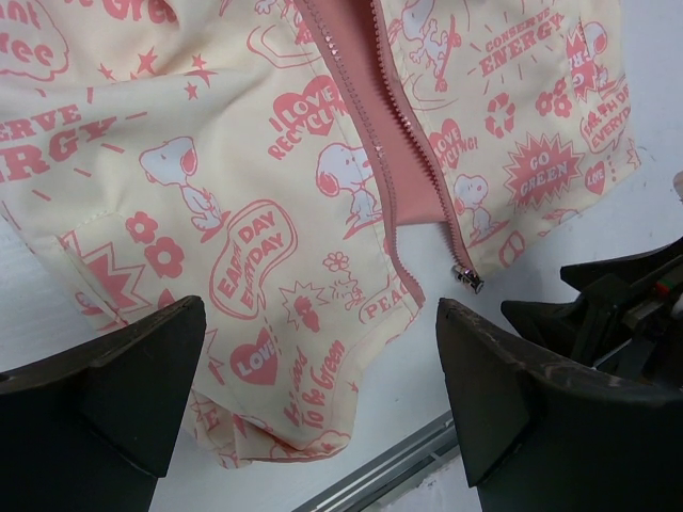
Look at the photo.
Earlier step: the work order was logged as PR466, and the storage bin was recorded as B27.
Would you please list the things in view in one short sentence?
In view are a cream cloth item with pink and red cartoon prints, an open zipper with a metal slider, a pale surface, a grey metal-looking strip, and black gripper parts.
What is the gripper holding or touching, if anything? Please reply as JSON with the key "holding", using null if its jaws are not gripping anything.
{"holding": null}
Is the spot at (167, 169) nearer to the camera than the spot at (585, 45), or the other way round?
The spot at (167, 169).
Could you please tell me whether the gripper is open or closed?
The gripper is open.
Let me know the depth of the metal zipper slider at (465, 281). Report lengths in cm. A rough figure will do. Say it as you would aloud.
Thirty-two centimetres.
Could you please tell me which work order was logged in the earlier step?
Work order PR466.
